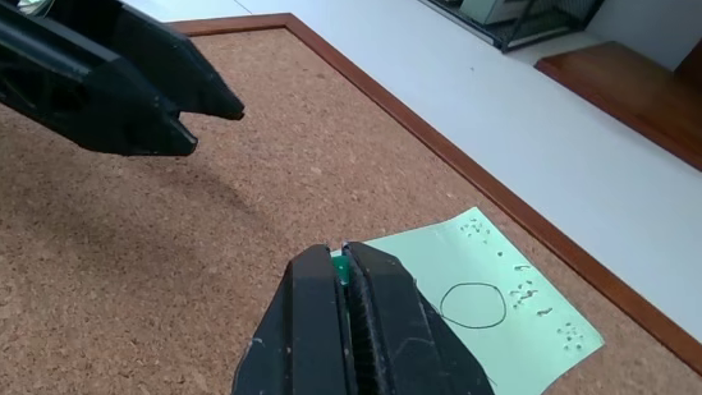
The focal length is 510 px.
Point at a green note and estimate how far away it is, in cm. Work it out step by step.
Pixel: (524, 333)
Edges: (433, 225), (554, 379)
Size in the image = sqrt((554 - 433)**2 + (379 - 225)**2) = 196 px
Physical size ~ 8.5 cm
Distance = focal length * physical size / size in the image = 510 * 8.5 / 196 = 22.1 cm
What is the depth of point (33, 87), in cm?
15.6
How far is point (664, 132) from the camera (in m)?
0.398
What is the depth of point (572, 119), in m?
0.393
